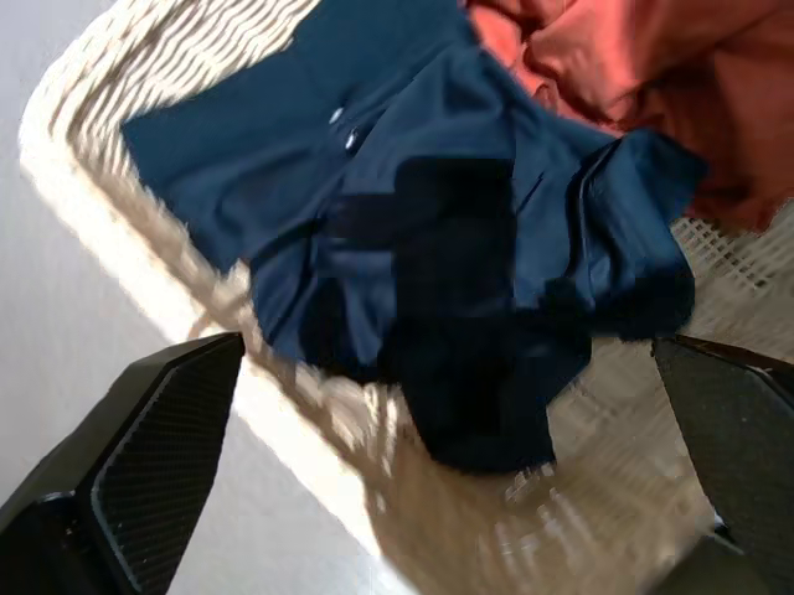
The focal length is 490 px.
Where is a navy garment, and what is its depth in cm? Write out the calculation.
Pixel: (410, 234)
Edge pixels: (309, 363), (507, 72)
Apparent size = √((507 − 309)² + (363 − 72)²) = 352 px
Real size ≈ 17.6 cm
Depth = focal length × real size ÷ apparent size = 490 × 17.6 ÷ 352 = 24.5 cm
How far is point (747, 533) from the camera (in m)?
0.081
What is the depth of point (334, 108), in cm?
26.0
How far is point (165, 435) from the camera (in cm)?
7.6
